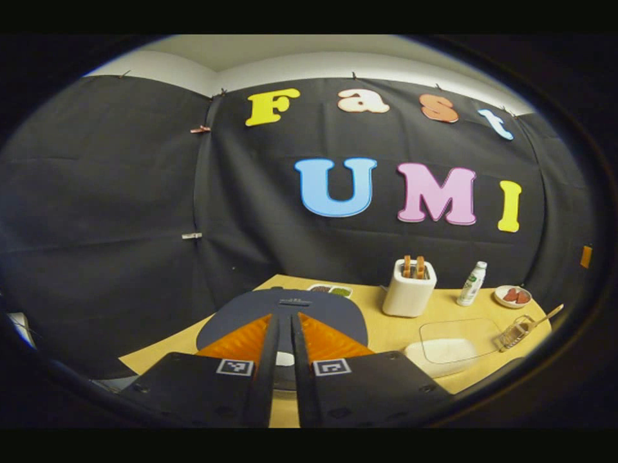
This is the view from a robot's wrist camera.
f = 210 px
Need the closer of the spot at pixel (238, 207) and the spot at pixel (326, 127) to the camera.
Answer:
The spot at pixel (326, 127)
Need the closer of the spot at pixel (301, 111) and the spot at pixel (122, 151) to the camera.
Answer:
The spot at pixel (122, 151)
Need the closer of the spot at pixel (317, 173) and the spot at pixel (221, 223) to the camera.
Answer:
The spot at pixel (317, 173)
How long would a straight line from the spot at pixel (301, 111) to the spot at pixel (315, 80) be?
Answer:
About 0.228 meters
